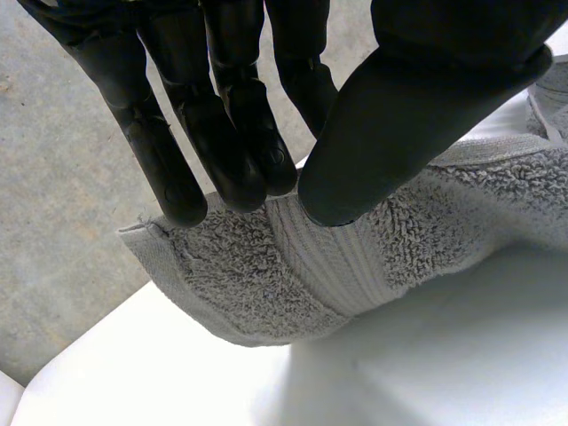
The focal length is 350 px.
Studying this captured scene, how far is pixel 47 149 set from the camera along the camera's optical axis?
23.35 inches

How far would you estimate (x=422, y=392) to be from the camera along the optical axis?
225 mm

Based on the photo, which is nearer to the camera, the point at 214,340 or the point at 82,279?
the point at 214,340

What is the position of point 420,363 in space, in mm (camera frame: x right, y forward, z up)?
(95, 243, -103)

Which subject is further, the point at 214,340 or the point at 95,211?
the point at 95,211

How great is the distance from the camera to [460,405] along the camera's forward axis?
207 mm

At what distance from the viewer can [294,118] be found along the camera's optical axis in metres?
0.785

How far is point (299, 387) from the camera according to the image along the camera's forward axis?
11.00 inches

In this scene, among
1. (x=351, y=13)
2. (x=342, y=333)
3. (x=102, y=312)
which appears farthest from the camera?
(x=351, y=13)

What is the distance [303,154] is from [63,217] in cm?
50.0

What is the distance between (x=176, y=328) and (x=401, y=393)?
32.8cm

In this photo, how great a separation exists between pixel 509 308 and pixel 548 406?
0.220 ft

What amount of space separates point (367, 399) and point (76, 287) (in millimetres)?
601

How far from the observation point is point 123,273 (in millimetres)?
677

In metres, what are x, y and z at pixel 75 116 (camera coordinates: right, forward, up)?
(-0.365, 0.604, 0.174)

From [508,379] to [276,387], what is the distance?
172mm

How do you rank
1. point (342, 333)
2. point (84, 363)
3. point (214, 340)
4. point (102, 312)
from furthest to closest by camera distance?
point (102, 312), point (84, 363), point (214, 340), point (342, 333)

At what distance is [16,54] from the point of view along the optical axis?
1.829 ft

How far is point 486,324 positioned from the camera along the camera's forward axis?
23.9 cm

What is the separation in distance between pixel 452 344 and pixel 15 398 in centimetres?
69.1

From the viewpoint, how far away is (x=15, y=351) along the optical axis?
2.029 feet

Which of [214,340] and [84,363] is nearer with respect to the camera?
[214,340]

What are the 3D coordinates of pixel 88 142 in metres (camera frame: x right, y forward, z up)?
(-0.351, 0.617, 0.131)
